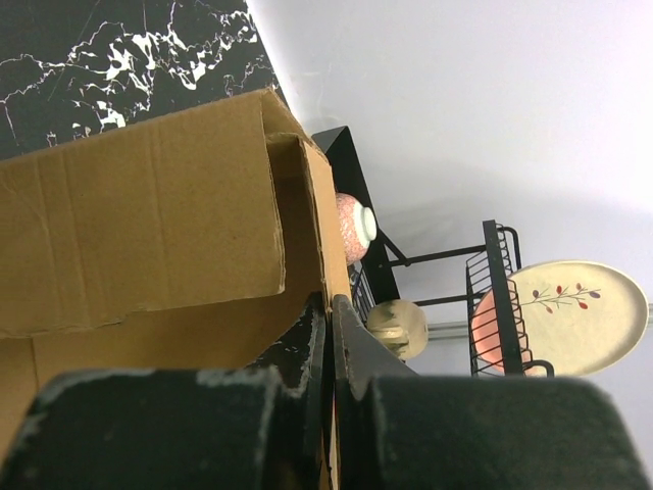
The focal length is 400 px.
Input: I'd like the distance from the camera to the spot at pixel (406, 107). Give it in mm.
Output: 574 millimeters
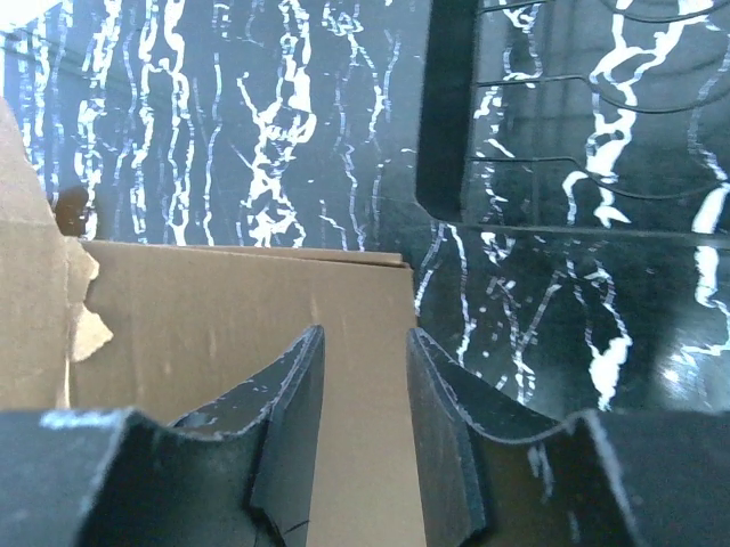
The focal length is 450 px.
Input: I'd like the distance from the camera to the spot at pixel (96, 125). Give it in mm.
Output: 454 millimeters
